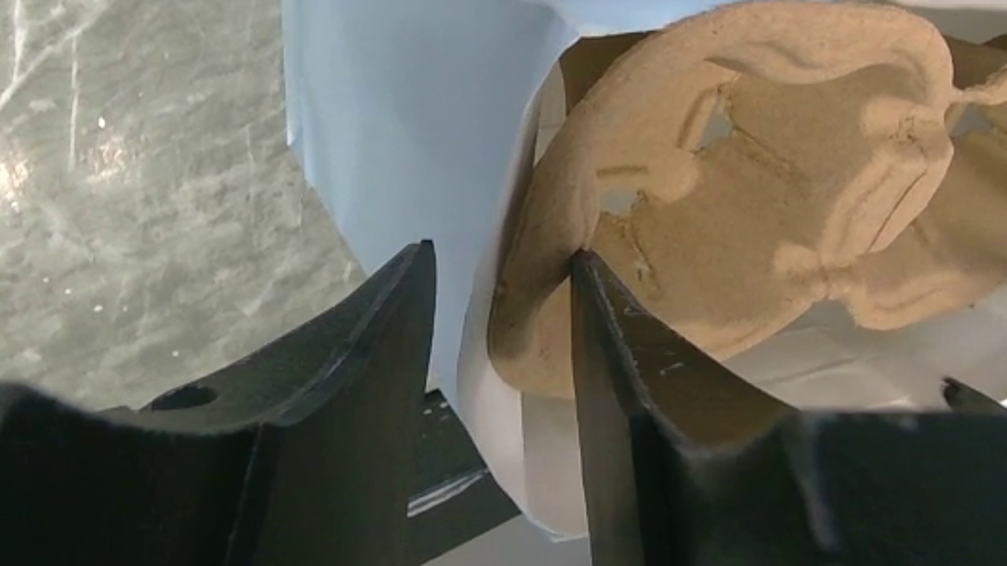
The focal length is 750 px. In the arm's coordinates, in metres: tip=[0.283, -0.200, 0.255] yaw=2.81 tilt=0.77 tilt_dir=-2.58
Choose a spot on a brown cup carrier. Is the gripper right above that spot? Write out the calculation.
Brown cup carrier: at (764, 159)
Where the gripper would land: (500, 263)
Error right in the picture ≈ 0.086 m
Error up in the picture ≈ 0.006 m
Picture right, in the arm's axes = (cos(yaw), sin(yaw)) = (cos(2.81), sin(2.81)) = (-0.946, 0.326)
Picture up, in the arm's axes = (-sin(yaw), cos(yaw)) = (-0.326, -0.946)
Move = error right × picture right + error up × picture up = 0.086 × (-0.946, 0.326) + 0.006 × (-0.326, -0.946) = (-0.083, 0.022) m
New position = tip + move = (0.283, -0.200) + (-0.083, 0.022) = (0.200, -0.178) m
Distance to move = √((-0.083)² + 0.022²) = 0.086 m
Lined up (within 0.02 m)? 0.086 ≥ 0.02, so no
